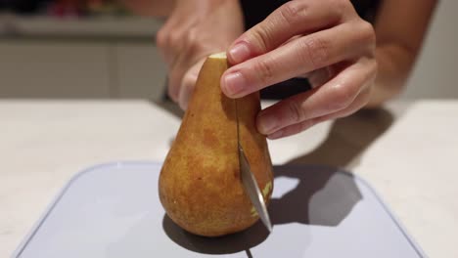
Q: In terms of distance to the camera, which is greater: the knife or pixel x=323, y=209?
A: Pixel x=323, y=209.
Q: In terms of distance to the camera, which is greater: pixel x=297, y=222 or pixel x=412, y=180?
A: Pixel x=412, y=180.
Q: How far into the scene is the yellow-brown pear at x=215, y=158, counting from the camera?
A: 42.0 cm.
